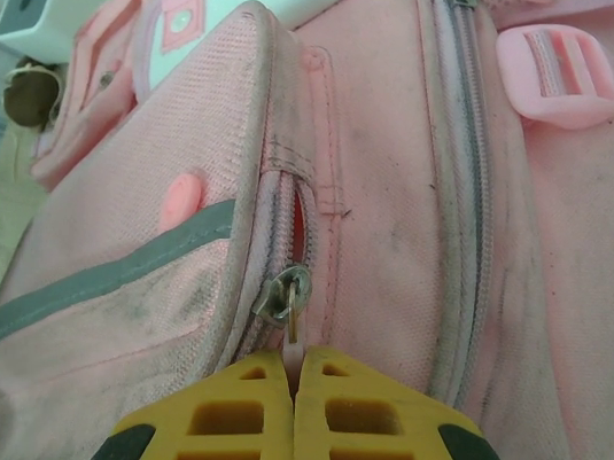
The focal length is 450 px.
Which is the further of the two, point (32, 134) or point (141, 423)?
point (32, 134)

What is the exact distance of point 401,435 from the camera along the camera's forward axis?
64 mm

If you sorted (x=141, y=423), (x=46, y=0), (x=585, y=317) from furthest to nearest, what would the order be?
(x=46, y=0), (x=585, y=317), (x=141, y=423)

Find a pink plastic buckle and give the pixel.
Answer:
[556, 76]

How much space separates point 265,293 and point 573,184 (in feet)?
0.388

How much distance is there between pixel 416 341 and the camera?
12.1cm

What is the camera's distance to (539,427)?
13.8 cm

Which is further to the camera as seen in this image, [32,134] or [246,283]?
[32,134]

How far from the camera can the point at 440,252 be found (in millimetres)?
123

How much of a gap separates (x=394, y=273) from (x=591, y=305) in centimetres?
7.7

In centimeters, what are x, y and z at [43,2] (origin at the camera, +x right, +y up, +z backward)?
(-26.4, 22.7, -42.9)

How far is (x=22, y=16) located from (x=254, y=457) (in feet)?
1.809

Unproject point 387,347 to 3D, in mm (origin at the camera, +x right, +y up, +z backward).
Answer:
(21, -31, -120)

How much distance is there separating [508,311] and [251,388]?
9.0cm

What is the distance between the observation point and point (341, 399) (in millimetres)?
73

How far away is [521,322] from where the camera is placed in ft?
0.442

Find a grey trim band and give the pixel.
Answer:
(102, 274)

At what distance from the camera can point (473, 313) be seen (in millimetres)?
123

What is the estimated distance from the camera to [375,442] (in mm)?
62
